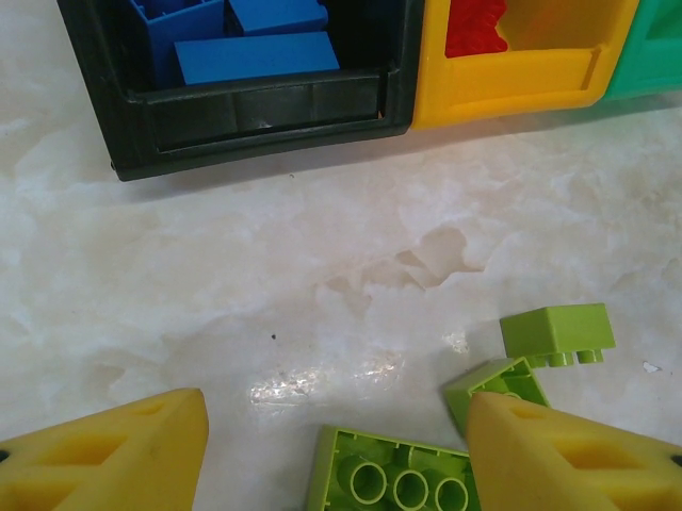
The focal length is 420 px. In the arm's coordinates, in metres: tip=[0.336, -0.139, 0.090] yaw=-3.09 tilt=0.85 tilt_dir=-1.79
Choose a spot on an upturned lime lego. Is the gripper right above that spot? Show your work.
Upturned lime lego: pixel (394, 484)
Where the gripper would land: (279, 412)
Gap right in the picture ≈ 0.037 m
Gap up in the picture ≈ -0.023 m
Picture right, in the arm's axes = (cos(yaw), sin(yaw)) = (cos(-3.09), sin(-3.09)) = (-0.999, -0.052)
Picture up, in the arm's axes = (-sin(yaw), cos(yaw)) = (0.052, -0.999)
Move = gap right × picture right + gap up × picture up = 0.037 × (-0.999, -0.052) + (-0.023) × (0.052, -0.999) = (-0.038, 0.021) m
Target = tip + move = (0.336, -0.139) + (-0.038, 0.021) = (0.298, -0.118) m
Distance to move = √((-0.038)² + 0.021²) = 0.043 m
Lined up (within 0.02 m)? 0.043 ≥ 0.02, so no
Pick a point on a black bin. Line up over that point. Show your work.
Black bin: pixel (256, 112)
Where the gripper would land: (279, 412)
Gap right in the picture ≈ -0.022 m
Gap up in the picture ≈ 0.105 m
Picture right, in the arm's axes = (cos(yaw), sin(yaw)) = (cos(-3.09), sin(-3.09)) = (-0.999, -0.052)
Picture up, in the arm's axes = (-sin(yaw), cos(yaw)) = (0.052, -0.999)
Move = gap right × picture right + gap up × picture up = -0.022 × (-0.999, -0.052) + 0.105 × (0.052, -0.999) = (0.027, -0.104) m
Target = tip + move = (0.336, -0.139) + (0.027, -0.104) = (0.363, -0.243) m
Distance to move = √(0.027² + (-0.104)²) = 0.107 m
Lined up already (within 0.02 m)? 0.107 ≥ 0.02, so no
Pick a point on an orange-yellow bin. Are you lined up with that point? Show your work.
Orange-yellow bin: pixel (502, 80)
Where the gripper would land: (279, 412)
Gap right in the picture ≈ 0.088 m
Gap up in the picture ≈ 0.145 m
Picture right, in the arm's axes = (cos(yaw), sin(yaw)) = (cos(-3.09), sin(-3.09)) = (-0.999, -0.052)
Picture up, in the arm's axes = (-sin(yaw), cos(yaw)) = (0.052, -0.999)
Move = gap right × picture right + gap up × picture up = 0.088 × (-0.999, -0.052) + 0.145 × (0.052, -0.999) = (-0.080, -0.149) m
Target = tip + move = (0.336, -0.139) + (-0.080, -0.149) = (0.256, -0.288) m
Distance to move = √((-0.080)² + (-0.149)²) = 0.169 m
Lined up (within 0.02 m)? 0.169 ≥ 0.02, so no
